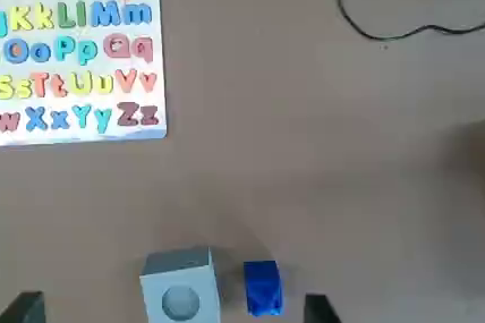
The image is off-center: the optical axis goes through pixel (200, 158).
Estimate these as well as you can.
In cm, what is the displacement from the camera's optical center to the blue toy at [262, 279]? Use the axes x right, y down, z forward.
(8.1, 15.8, 57.4)
